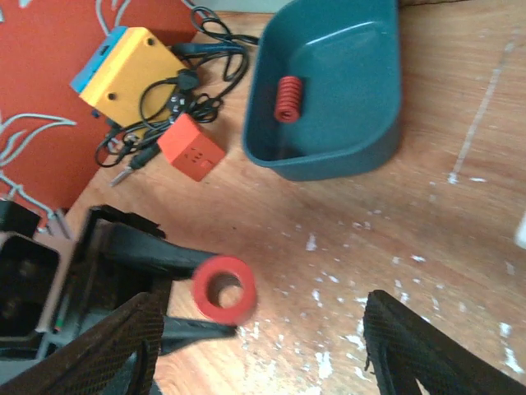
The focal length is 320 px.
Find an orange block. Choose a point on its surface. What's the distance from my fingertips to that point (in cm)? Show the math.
Where the fingertips would meet: pixel (263, 306), depth ≈ 9.6 cm
Orange block: pixel (186, 148), depth ≈ 41.2 cm
Forward = object depth − fingertip depth = 41.2 − 9.6 = 31.6 cm
Right of the fingertips ≈ -9.6 cm
Down from the fingertips ≈ -9.4 cm
Total distance = √(forward² + right² + down²) = √(31.6² + (-9.6)² + (-9.4)²) = 34.3 cm
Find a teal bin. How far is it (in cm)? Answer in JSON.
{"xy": [339, 44], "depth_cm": 41.9}
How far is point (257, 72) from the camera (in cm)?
38.8
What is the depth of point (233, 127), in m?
0.468
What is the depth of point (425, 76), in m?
0.338
